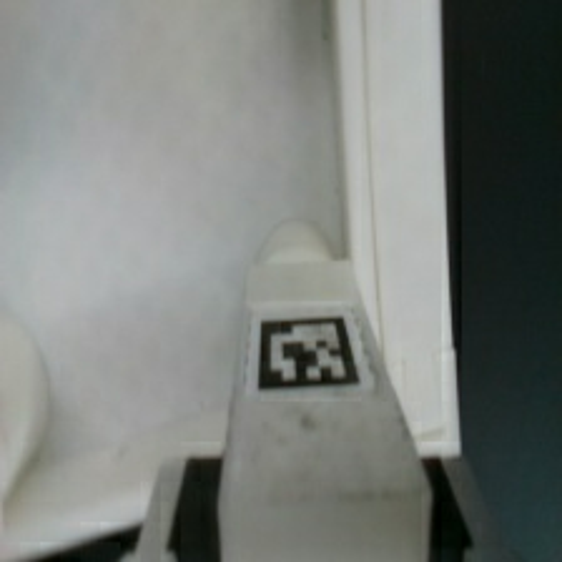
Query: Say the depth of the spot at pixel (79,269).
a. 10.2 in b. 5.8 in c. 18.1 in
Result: b
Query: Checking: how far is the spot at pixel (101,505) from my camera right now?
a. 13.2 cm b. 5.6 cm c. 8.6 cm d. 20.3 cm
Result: a
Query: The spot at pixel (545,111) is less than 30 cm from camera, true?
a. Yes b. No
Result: a
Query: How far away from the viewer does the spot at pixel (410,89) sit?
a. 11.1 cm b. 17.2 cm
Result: a
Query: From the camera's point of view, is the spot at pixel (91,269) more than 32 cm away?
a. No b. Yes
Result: a
